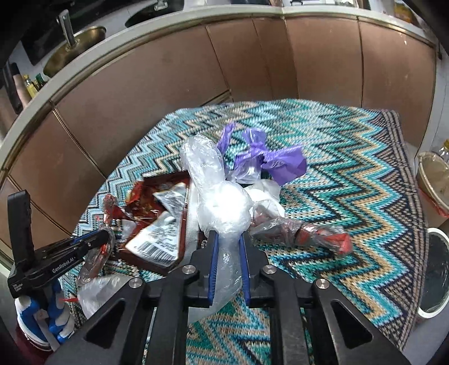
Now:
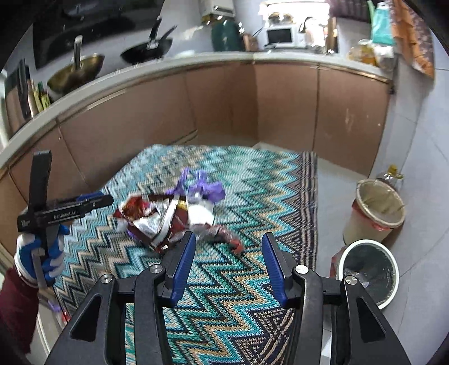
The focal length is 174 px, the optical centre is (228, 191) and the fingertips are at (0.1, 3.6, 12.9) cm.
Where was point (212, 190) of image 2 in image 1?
[283, 160]
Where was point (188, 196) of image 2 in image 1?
[235, 173]
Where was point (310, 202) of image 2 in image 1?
[415, 184]
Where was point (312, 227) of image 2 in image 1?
[424, 227]
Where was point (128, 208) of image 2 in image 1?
[134, 201]
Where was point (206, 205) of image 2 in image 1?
[267, 189]
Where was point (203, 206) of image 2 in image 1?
[262, 190]
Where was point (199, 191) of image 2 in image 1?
[254, 165]
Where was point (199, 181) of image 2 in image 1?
[253, 147]
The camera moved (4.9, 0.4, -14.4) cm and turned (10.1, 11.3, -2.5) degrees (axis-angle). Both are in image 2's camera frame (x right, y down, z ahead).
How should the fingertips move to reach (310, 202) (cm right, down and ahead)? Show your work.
Same point in image 1: (415, 184)
Lens distortion: too large to triangulate
Depth by eye ≈ 30.6 cm
Right of the camera ≈ 15.6 cm
Down from the camera ≈ 2.0 cm
From the fingertips = (right, down, depth) − fingertips = (15.6, 2.0, 30.6) − (0.1, 3.6, 12.9) = (15.5, -1.6, 17.7) cm
Between the fingers? no
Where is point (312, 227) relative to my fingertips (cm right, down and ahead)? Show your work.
Same point in image 1: (424, 227)
Lens distortion: too large to triangulate
Depth by eye ≈ 26.6 cm
Right of the camera ≈ 14.3 cm
Down from the camera ≈ 6.2 cm
From the fingertips = (right, down, depth) − fingertips = (14.3, 6.2, 26.6) − (0.1, 3.6, 12.9) = (14.2, 2.6, 13.7) cm
Between the fingers? no
